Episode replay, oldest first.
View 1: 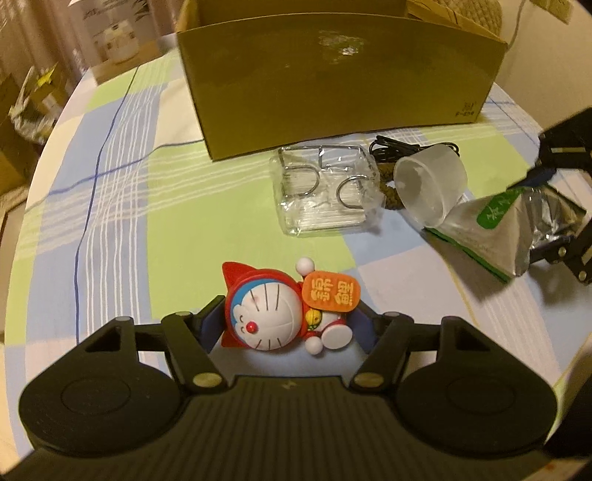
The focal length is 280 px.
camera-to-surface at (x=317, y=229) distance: 20 cm
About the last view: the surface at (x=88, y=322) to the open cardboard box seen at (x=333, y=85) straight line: 27 cm
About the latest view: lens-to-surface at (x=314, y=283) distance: 13 cm
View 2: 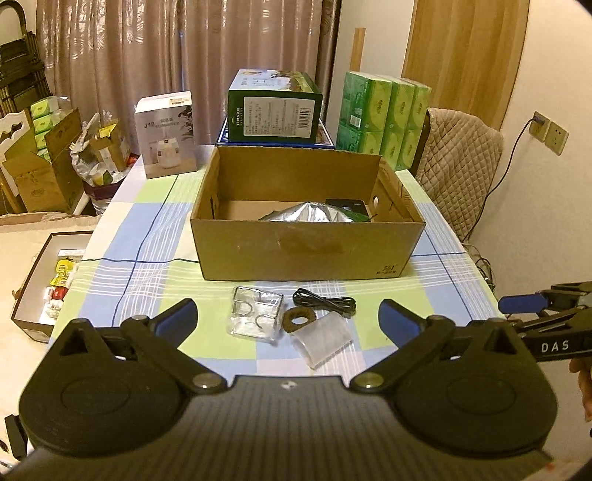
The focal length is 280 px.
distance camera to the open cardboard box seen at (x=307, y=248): 38 cm
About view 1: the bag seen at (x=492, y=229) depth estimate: 16 cm
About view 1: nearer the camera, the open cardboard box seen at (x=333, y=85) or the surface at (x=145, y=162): the open cardboard box seen at (x=333, y=85)
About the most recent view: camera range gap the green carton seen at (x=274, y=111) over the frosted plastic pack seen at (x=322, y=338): 18 cm
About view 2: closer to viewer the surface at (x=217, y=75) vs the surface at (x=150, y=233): the surface at (x=150, y=233)
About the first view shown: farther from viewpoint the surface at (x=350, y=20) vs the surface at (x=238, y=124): the surface at (x=238, y=124)
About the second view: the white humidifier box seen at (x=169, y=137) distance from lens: 55 cm
